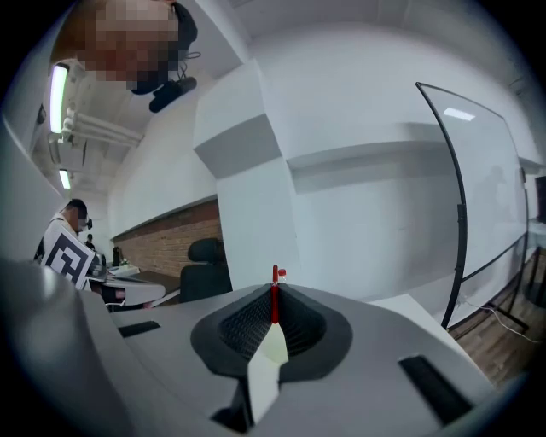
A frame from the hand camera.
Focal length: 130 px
Prompt: Depth of the star stick at pixel 273,301 from the viewer?
A: 28 millimeters
B: 65 millimeters
C: 99 millimeters
D: 43 millimeters
Response: C

Prompt: Depth of the point at 335,209 from the viewer?
A: 2492 millimeters
B: 1263 millimeters
C: 4916 millimeters
D: 640 millimeters
Response: D

Prompt: Depth of the point at 178,142 from the viewer?
A: 258 millimeters
B: 867 millimeters
C: 473 millimeters
Response: B

